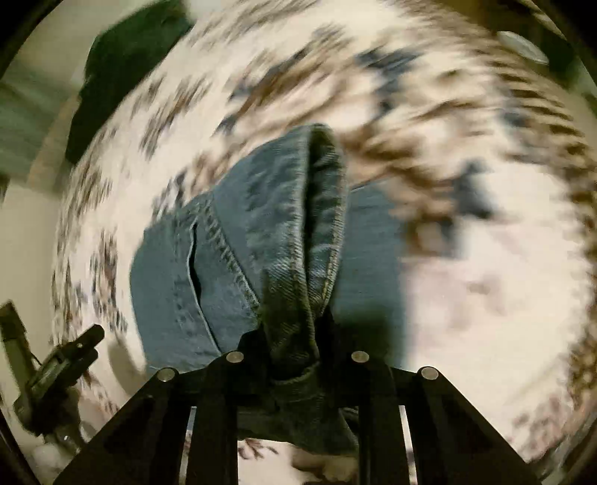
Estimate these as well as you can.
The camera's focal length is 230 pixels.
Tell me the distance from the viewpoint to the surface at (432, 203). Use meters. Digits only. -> 0.141
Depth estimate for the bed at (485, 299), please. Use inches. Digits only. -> 4.6
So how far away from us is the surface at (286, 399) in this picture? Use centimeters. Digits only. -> 7.9
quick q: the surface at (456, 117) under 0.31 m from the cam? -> Yes.
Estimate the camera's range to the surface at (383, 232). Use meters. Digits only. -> 0.152
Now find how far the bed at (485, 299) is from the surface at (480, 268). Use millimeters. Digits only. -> 22
